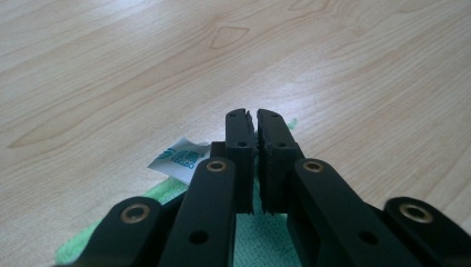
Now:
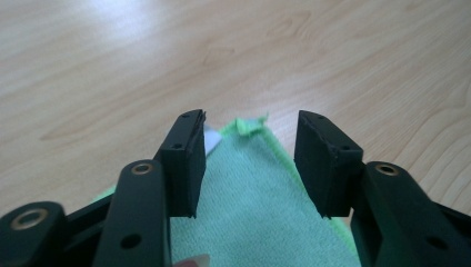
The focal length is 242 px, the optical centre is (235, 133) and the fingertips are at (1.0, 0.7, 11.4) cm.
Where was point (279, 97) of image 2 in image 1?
[304, 91]
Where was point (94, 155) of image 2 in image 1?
[76, 167]
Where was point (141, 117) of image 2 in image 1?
[134, 117]
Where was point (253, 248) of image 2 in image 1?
out of view
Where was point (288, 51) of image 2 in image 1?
[316, 31]
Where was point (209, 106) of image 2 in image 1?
[218, 103]
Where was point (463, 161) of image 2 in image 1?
out of view
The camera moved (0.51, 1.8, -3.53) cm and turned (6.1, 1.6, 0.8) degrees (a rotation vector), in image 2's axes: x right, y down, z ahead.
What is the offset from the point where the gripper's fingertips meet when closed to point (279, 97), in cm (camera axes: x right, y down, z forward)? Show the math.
Match in image 1: (304, 91)
Lens distortion: small
Corrected for the turn = (304, 91) rotated by (-6.1, -1.6, -0.8) degrees = (296, 116)
Parallax in y = 116 - 97 = 19 px
Pixels from centre = 116 - 133 = -17 px
Depth = (focal length * move down - pixels from centre * move ahead) / parallax = (242 * 1.8 - (-17) * (-3.53)) / 19 = (435.6 - 60.01) / 19 = 375.59 / 19 = 19.8 cm
Right of the camera = (x - centre x) * depth / focal length = (279 - 235) * 19.8 / 242 = 3.6 cm
Down from the camera = (y - centre y) * depth / focal length = (97 - 133) * 19.8 / 242 = -2.9 cm
From the fingertips = (right, down, depth) - fingertips = (3.6, -2.9, 19.8) - (1.0, 0.7, 11.4) = (2.6, -3.6, 8.4) cm
Would closing now pinch that exact spot? no
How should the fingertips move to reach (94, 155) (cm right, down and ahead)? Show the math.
Match in image 1: (76, 167)
Lens distortion: small
Corrected for the turn = (76, 167) rotated by (-6.1, -1.6, -0.8) degrees = (63, 197)
Parallax in y = 197 - 155 = 42 px
Pixels from centre = 197 - 133 = 64 px
Depth = (focal length * move down - pixels from centre * move ahead) / parallax = (242 * 1.8 - 64 * (-3.53)) / 42 = (435.6 - (-225.92)) / 42 = 661.52 / 42 = 15.8 cm
Right of the camera = (x - centre x) * depth / focal length = (94 - 235) * 15.8 / 242 = -9.2 cm
Down from the camera = (y - centre y) * depth / focal length = (155 - 133) * 15.8 / 242 = 1.4 cm
From the fingertips = (right, down, depth) - fingertips = (-9.2, 1.4, 15.8) - (1.0, 0.7, 11.4) = (-10.2, 0.7, 4.4) cm
Would closing now pinch that exact spot? no
